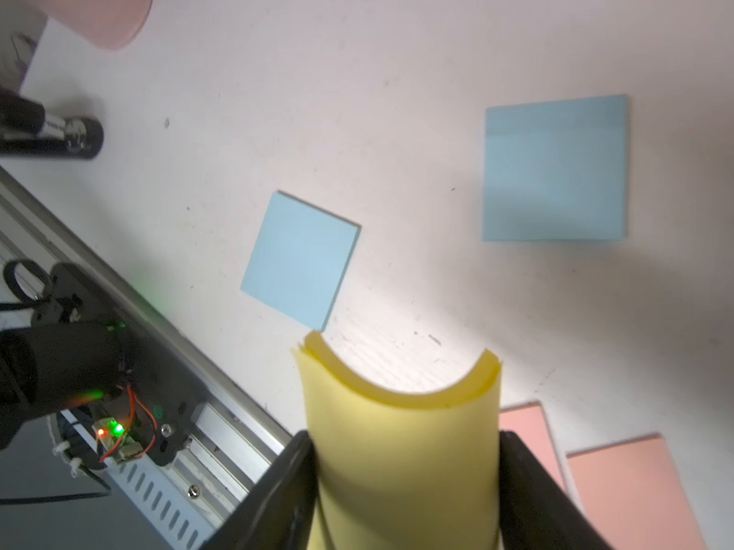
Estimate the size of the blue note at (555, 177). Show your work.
Real size ≈ 7.9 cm
Endpoints: (555, 102), (555, 239)
Apparent size = 239 - 102 = 137 px
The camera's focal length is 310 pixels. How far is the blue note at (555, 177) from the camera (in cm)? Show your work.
Distance = focal length * real size / apparent size = 310 * 7.9 / 137 = 17.9 cm
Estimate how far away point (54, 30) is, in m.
0.310
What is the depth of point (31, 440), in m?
0.297
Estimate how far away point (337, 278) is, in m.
0.224
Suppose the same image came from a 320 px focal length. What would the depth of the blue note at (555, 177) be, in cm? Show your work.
Distance = focal length * real size / apparent size = 320 * 7.9 / 137 = 18.5 cm
